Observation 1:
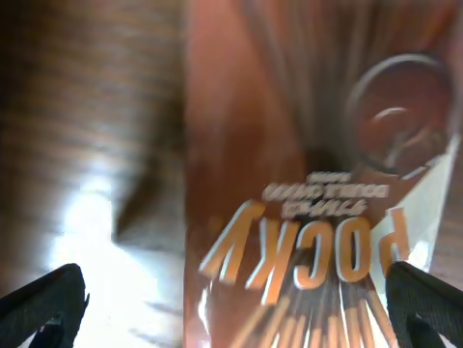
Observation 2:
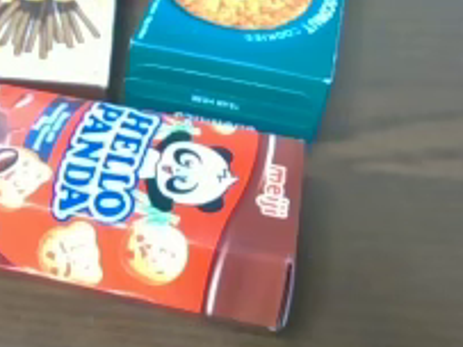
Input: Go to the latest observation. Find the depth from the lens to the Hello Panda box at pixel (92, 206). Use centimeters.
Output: 23.9 centimeters
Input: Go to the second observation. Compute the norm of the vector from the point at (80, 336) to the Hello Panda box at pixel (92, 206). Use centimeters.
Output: 4.8 centimeters
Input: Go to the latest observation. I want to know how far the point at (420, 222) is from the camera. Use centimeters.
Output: 31.3 centimeters
